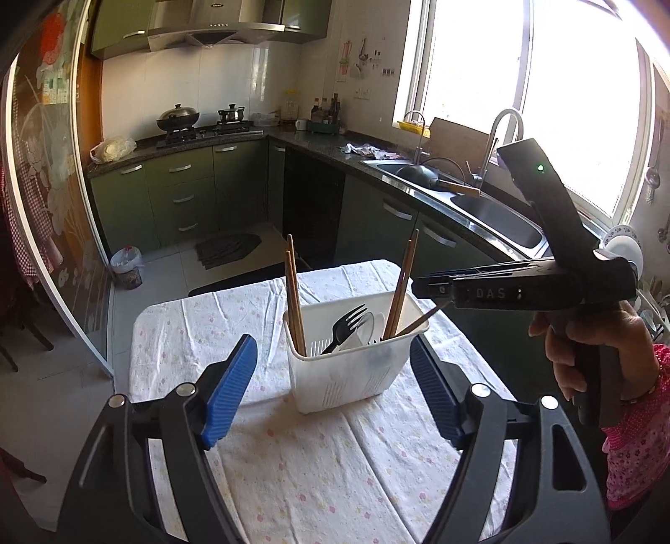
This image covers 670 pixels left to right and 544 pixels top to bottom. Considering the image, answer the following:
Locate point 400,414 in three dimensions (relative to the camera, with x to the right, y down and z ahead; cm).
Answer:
(9.8, 20.2, 32.4)

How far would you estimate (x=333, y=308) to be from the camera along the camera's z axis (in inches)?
10.66

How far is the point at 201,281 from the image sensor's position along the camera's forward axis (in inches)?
59.29

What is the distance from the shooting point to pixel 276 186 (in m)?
1.703

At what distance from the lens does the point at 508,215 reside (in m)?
0.881

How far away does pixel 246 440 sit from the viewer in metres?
0.270

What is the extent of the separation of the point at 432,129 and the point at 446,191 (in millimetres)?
551

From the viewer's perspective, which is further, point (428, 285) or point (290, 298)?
point (290, 298)

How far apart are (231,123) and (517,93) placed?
184.9 cm

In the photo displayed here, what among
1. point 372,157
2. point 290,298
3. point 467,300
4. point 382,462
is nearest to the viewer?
point 467,300

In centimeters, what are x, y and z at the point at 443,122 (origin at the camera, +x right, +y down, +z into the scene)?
(59.8, -81.9, 112.2)

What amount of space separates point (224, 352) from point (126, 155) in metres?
1.633

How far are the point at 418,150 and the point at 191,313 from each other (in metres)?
1.237

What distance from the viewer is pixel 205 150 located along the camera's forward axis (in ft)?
4.517

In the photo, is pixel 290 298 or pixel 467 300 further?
pixel 290 298

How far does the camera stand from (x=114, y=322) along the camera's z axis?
3.668 ft

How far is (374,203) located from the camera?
3.146ft

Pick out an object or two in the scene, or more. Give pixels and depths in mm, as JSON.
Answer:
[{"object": "black fork", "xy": [346, 327], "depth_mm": 280}, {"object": "white utensil basket", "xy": [356, 373], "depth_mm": 258}, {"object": "cloth-covered tabletop", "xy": [293, 460], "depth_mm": 258}]
